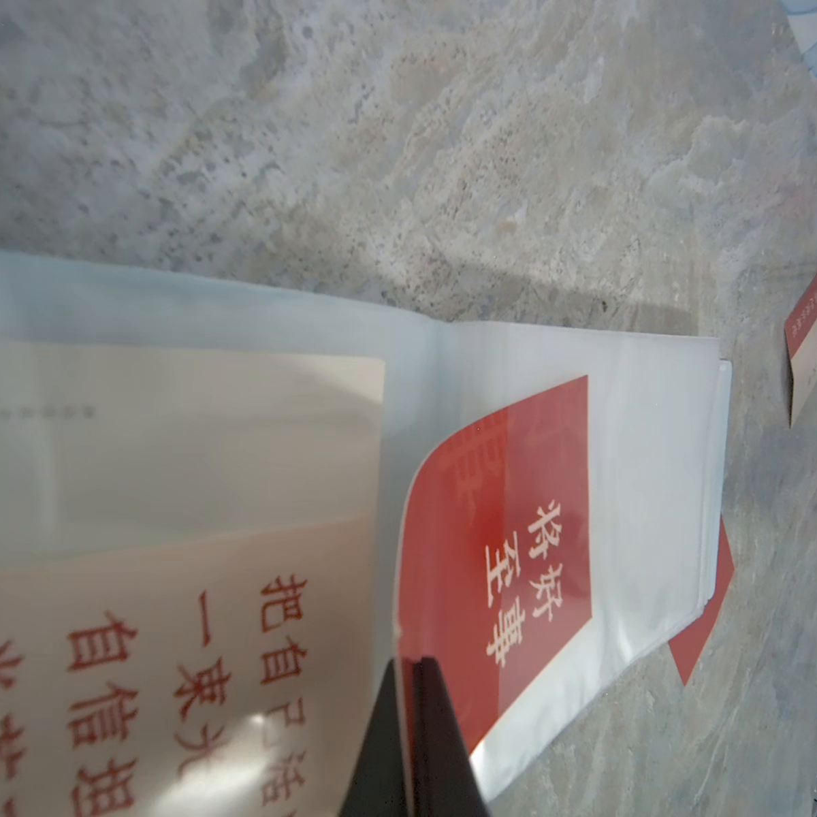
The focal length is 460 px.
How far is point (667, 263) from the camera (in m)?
0.230
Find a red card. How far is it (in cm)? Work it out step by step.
Pixel: (493, 605)
Endpoints: (490, 415), (495, 720)
Size in the image = √((495 − 490)² + (720 − 415)²) = 305 px
True size ≈ 9.0 cm
Distance from the camera = focal length × true size ÷ size in the image = 460 × 9.0 ÷ 305 = 13.6 cm
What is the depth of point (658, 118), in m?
0.212
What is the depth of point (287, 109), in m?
0.110
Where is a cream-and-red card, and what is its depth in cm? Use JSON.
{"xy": [811, 325], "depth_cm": 39.0}
